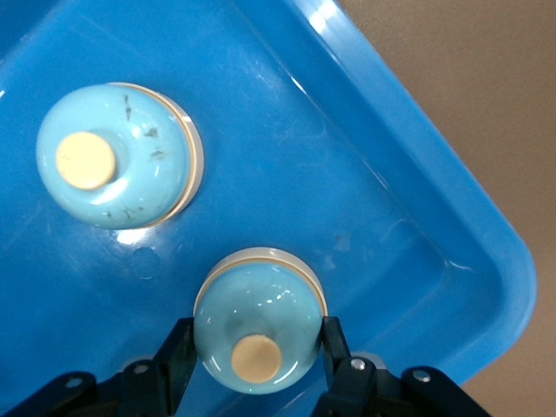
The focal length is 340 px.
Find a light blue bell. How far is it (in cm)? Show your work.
Pixel: (259, 323)
Edge pixels: (242, 392), (274, 248)
Size in pixels = √((274 - 242)² + (392 - 248)²) = 148 px
Real size ≈ 6.2 cm
Distance from the camera = focal length · real size / size in pixels = 340 · 6.2 / 148 = 14.2 cm
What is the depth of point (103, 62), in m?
0.15
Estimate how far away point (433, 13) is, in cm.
15.0
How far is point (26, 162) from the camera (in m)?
0.16
